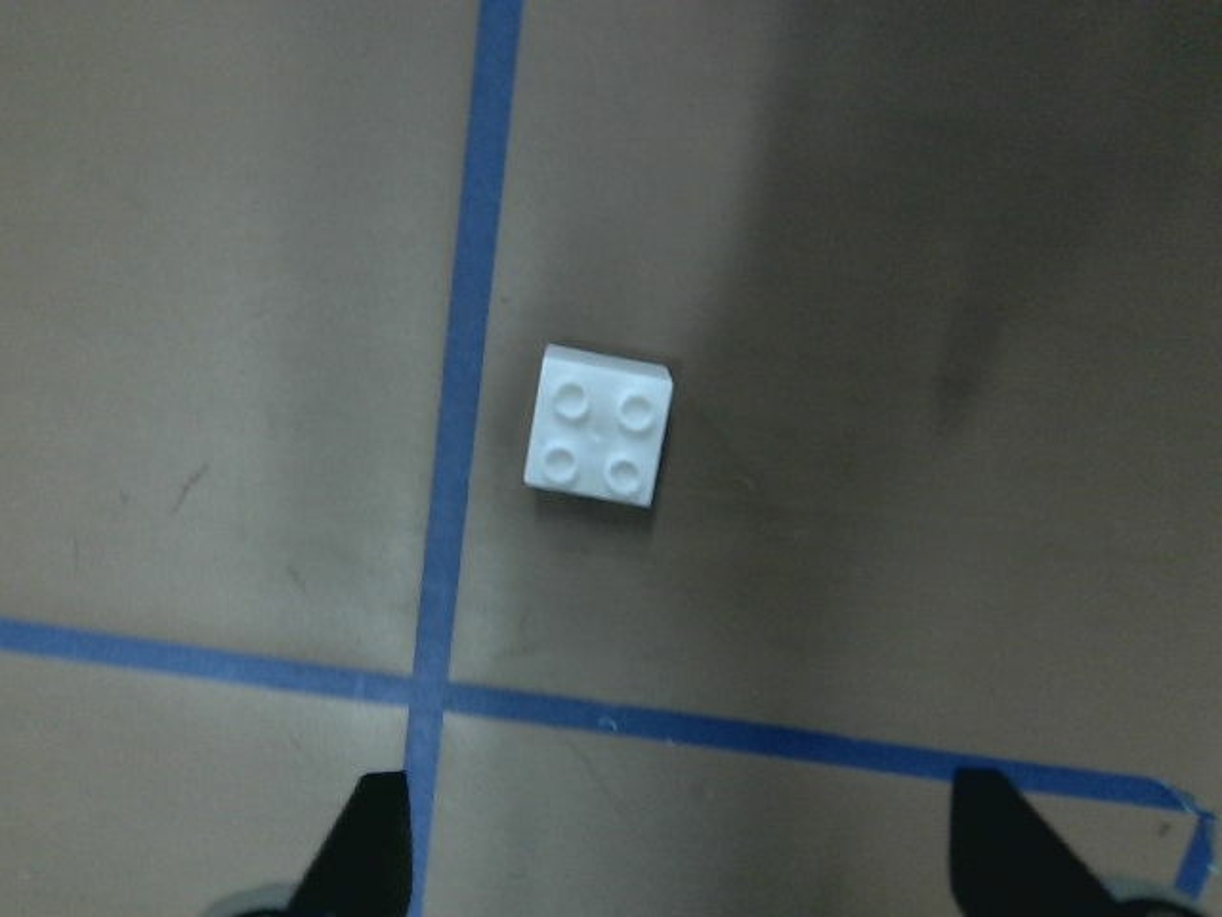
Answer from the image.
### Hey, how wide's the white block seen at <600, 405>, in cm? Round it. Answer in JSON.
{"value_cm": 3}

